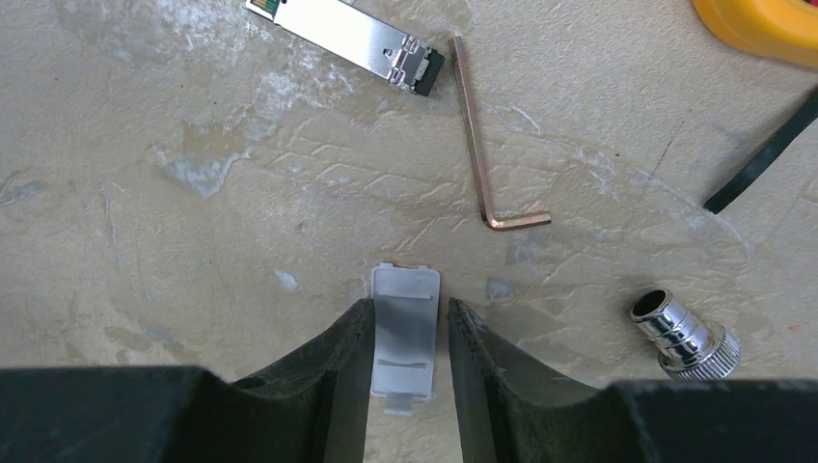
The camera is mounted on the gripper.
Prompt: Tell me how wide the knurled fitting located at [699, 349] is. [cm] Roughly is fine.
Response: 2 centimeters

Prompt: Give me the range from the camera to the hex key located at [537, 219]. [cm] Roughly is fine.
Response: 13 centimeters

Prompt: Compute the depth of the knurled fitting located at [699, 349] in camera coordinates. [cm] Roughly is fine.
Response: 13 centimeters

